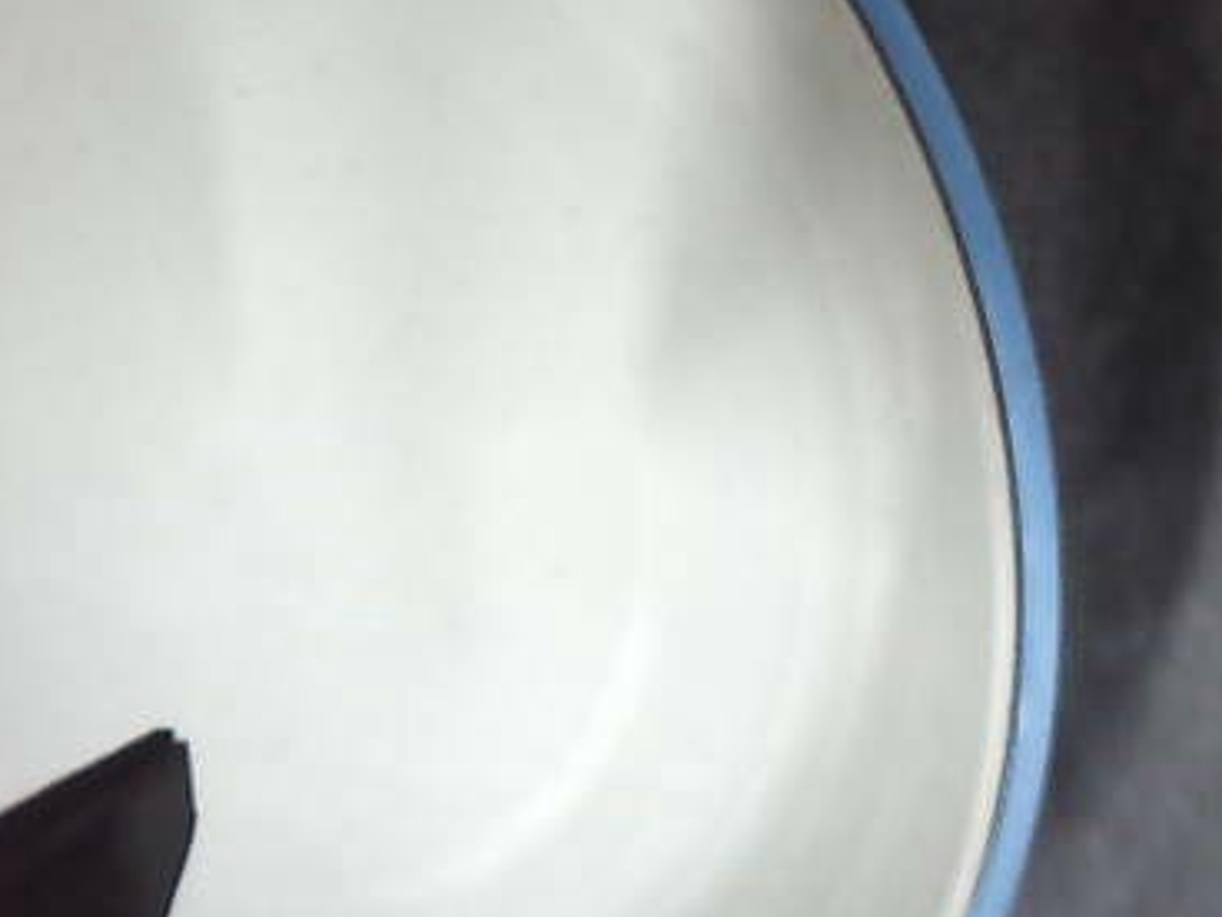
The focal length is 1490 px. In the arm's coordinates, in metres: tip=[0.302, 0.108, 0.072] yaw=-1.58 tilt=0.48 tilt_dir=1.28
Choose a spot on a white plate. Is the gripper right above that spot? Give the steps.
White plate: at (283, 387)
Spot straight below the gripper: (902, 630)
Error right in the picture ≈ -0.082 m
Error up in the picture ≈ 0.016 m
Picture right, in the arm's axes = (cos(yaw), sin(yaw)) = (cos(-1.58), sin(-1.58)) = (-0.009, -1.000)
Picture up, in the arm's axes = (-sin(yaw), cos(yaw)) = (1.000, -0.009)
Move = error right × picture right + error up × picture up = -0.082 × (-0.009, -1.000) + 0.016 × (1.000, -0.009) = (0.017, 0.082) m
Goal = tip + move = (0.302, 0.108) + (0.017, 0.082) = (0.319, 0.190) m
Distance to move = √(0.017² + 0.082²) = 0.084 m
Lined up (within 0.02 m)? 0.084 ≥ 0.02, so no
